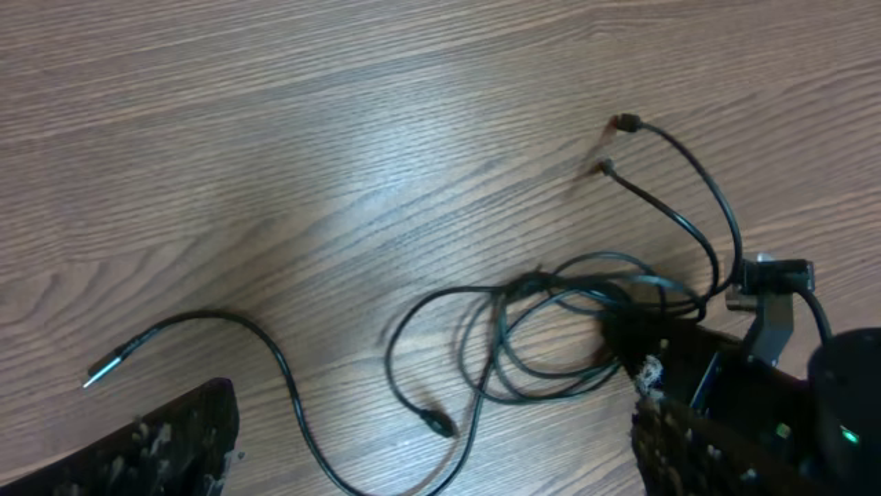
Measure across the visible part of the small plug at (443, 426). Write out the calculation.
Actual size: about 3.1 cm
Endpoints: (427, 411), (453, 436)
Size in pixels = sqrt((453 - 427)^2 + (436 - 411)^2) = 36 px
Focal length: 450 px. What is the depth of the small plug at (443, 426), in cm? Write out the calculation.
Distance from the camera = focal length * actual size / size in pixels = 450 * 3.1 / 36 = 38.8 cm
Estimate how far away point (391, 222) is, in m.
0.351
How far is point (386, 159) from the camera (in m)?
0.347
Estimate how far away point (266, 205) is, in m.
0.330
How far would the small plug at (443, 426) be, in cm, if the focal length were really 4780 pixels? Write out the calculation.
Distance from the camera = focal length * actual size / size in pixels = 4780 * 3.1 / 36 = 411.6 cm
